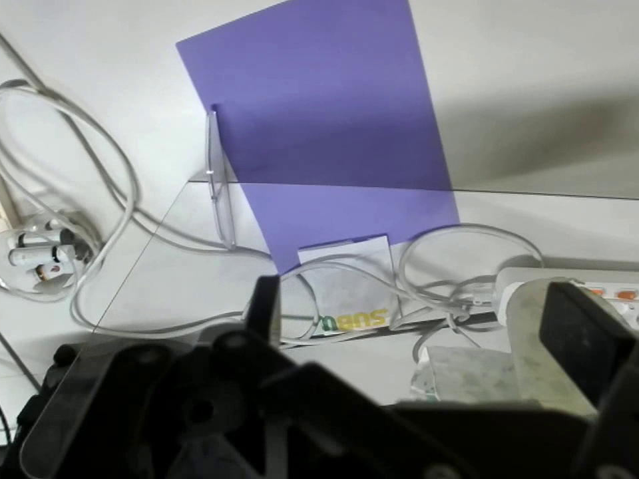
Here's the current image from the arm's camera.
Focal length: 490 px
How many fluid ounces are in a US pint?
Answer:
There are 16 US fluid ounces in a US pint.
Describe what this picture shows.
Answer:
A black gripper is over a white surface with a purple sheet, a pen, tangled white cables, a white packet with green and yellow lettering, a power strip and a clear container holding small cylindrical items.
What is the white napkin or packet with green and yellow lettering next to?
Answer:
the purple sheet
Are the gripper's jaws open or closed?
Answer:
open
Find out if the point near (474, 373) is farther than 0.2 m from the camera
Answer:
Yes
